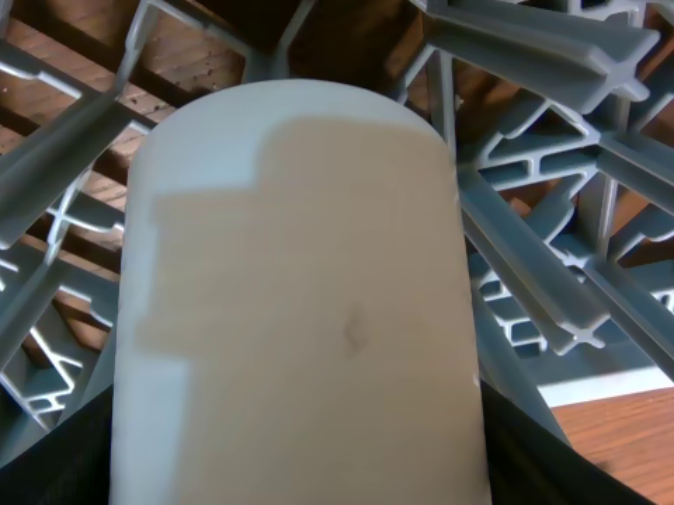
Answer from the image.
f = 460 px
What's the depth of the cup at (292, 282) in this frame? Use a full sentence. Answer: The cup at (292, 282) is at a depth of 70 millimetres.
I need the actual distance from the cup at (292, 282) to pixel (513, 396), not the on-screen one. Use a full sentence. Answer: The 3D distance between the cup at (292, 282) and pixel (513, 396) comes to 106 millimetres.
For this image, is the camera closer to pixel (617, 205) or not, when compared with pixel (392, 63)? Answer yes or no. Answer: No
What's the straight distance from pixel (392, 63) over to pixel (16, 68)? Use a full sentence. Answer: Measured in 3D, the distance from pixel (392, 63) to pixel (16, 68) is 114 millimetres.
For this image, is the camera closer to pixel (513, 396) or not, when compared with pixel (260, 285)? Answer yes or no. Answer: No
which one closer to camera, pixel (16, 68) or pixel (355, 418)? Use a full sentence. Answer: Comparing how far pixel (16, 68) and pixel (355, 418) are from the camera, the nearer is pixel (355, 418).
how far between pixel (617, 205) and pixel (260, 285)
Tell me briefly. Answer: Straight-line distance, pixel (617, 205) to pixel (260, 285): 169 millimetres.
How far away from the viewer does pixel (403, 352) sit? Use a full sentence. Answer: The camera is separated from pixel (403, 352) by 73 millimetres.
